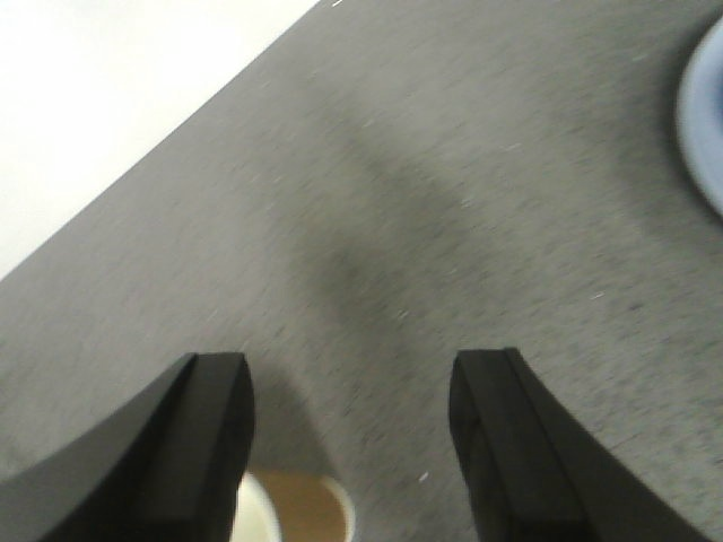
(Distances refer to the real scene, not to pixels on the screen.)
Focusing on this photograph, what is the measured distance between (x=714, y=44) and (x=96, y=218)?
1.837 ft

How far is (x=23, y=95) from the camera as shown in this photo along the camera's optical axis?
18.64 inches

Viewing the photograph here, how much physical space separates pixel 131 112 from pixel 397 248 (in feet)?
0.972

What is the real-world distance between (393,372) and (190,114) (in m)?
0.344

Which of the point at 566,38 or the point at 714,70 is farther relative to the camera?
the point at 566,38

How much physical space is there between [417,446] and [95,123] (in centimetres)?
40.8

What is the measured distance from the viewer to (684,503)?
0.315 meters

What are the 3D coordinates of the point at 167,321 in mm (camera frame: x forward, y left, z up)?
(511, 164, -68)

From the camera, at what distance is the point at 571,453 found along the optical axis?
8.0cm

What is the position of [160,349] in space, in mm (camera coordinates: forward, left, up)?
(504, 168, -92)

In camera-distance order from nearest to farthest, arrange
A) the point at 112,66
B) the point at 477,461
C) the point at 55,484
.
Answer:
1. the point at 55,484
2. the point at 477,461
3. the point at 112,66

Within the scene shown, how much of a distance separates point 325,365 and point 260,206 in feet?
0.531

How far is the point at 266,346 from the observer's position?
461mm

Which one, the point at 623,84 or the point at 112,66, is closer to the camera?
the point at 623,84

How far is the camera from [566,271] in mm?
382

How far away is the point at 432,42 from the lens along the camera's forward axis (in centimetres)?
48.9

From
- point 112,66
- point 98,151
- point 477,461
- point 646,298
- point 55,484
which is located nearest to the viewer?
point 55,484

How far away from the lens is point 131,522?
0.070 m

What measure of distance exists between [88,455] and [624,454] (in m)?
0.340

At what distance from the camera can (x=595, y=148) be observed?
0.400 m

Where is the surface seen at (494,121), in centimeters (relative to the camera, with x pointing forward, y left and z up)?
(44.1, -11.5, 9.9)

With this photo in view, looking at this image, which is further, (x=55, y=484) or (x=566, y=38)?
(x=566, y=38)

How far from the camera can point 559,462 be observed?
0.078 meters
